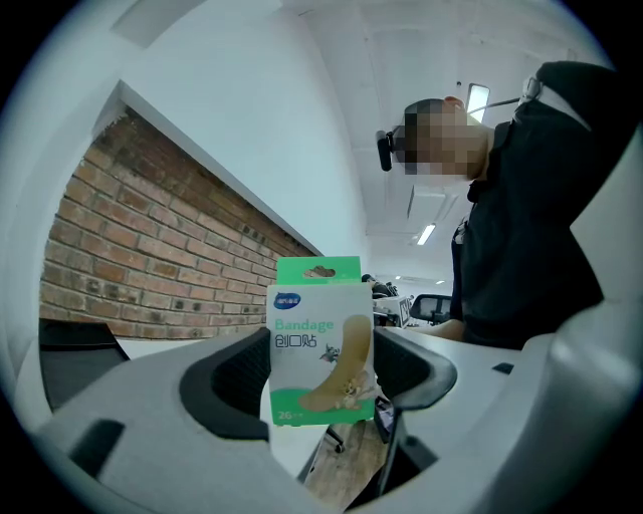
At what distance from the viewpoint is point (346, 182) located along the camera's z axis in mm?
1867

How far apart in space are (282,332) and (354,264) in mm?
78

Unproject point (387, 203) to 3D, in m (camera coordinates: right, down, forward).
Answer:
(1.388, -1.084, 3.039)

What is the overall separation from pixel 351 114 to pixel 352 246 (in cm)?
193.4

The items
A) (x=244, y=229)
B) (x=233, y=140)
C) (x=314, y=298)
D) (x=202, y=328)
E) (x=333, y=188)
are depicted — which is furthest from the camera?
(x=333, y=188)

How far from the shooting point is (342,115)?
4.978ft

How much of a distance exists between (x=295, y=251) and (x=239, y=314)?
0.633 meters

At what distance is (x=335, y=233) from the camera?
1.639 meters

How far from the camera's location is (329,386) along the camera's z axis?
0.314 feet

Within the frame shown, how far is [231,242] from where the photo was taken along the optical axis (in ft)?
2.197

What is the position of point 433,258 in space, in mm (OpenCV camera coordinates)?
(3462, 158, 4141)

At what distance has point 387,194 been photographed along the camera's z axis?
2793mm

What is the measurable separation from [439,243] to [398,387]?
5.264m

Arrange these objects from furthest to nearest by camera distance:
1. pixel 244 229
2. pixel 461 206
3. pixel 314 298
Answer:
pixel 461 206 > pixel 244 229 > pixel 314 298

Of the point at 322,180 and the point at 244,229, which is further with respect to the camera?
the point at 322,180

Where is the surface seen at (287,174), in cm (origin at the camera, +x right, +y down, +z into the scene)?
(-19.8, -45.0, 79.2)

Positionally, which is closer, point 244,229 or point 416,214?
point 244,229

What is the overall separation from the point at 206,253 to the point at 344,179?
1.718 m

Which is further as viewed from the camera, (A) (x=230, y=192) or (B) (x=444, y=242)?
(B) (x=444, y=242)

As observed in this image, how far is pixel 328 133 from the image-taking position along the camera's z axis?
121.1cm

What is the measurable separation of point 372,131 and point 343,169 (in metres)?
0.751

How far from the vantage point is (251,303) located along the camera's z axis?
2.663ft

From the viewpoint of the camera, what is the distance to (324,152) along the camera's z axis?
46.66 inches
